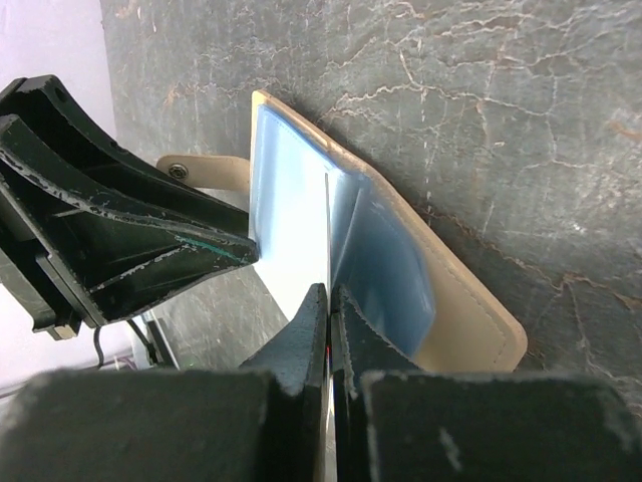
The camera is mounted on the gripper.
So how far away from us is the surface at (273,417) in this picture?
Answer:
around 3.8 cm
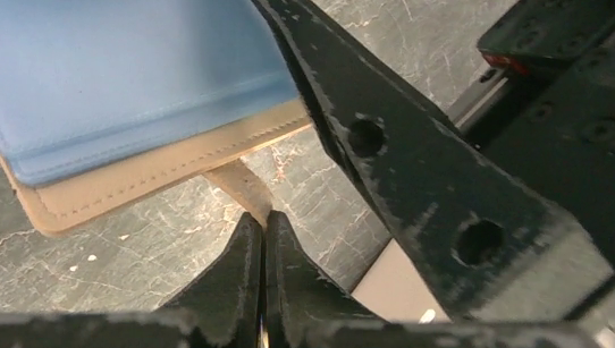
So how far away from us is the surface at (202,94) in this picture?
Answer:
around 12.8 cm
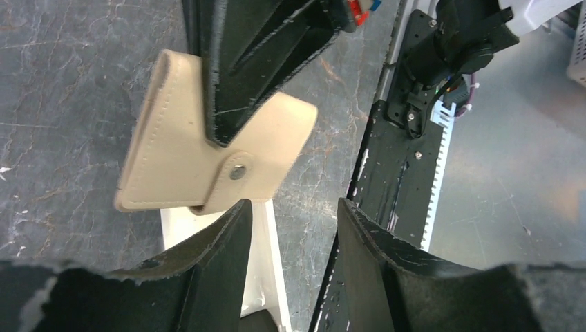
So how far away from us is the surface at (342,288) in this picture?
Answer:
around 35.2 cm
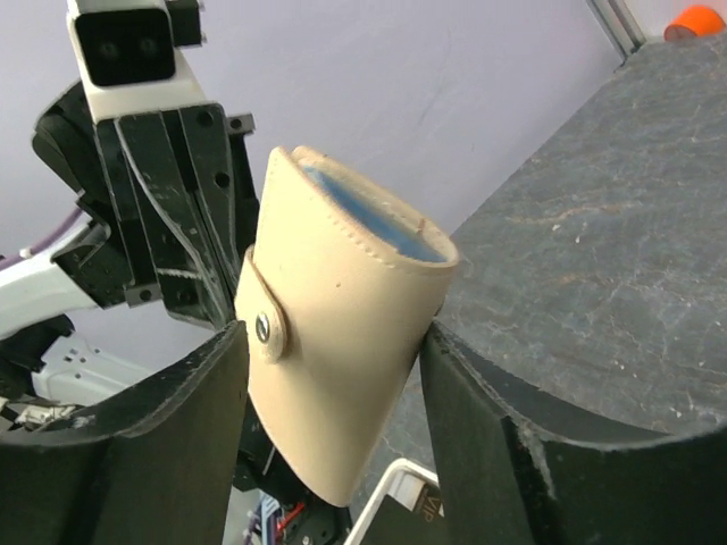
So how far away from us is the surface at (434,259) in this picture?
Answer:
around 12.9 cm
